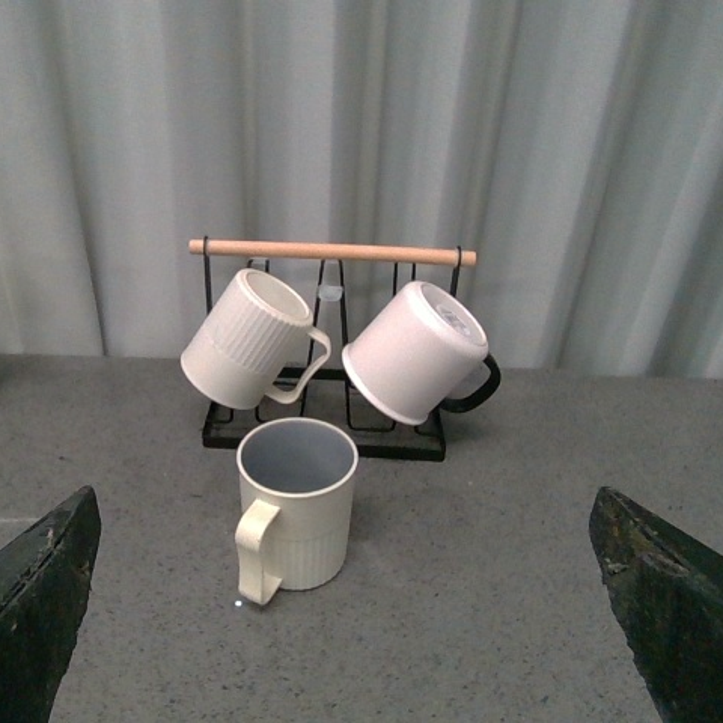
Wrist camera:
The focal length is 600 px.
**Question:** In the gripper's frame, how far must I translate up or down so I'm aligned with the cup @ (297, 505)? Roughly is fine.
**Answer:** You'd move 8 inches down.

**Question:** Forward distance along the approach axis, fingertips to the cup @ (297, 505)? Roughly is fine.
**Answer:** Looks like 8 inches.

